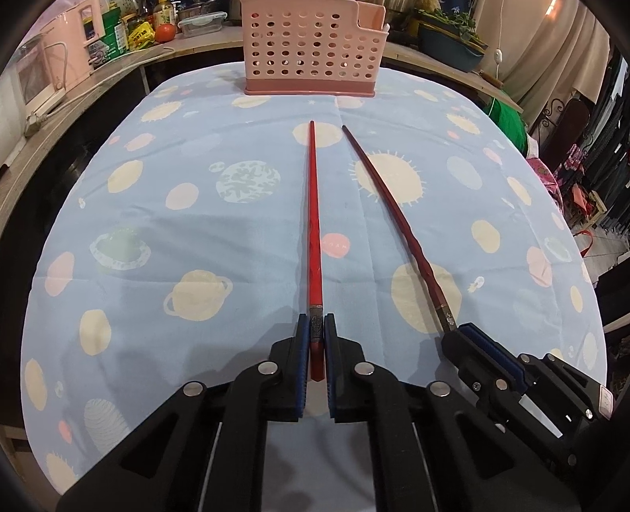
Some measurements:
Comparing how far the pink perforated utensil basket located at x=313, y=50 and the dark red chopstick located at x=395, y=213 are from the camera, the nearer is the dark red chopstick.
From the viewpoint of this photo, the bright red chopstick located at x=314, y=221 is 0.16 meters away.
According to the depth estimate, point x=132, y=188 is 0.17 meters from the camera.
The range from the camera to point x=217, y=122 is 0.23 meters.
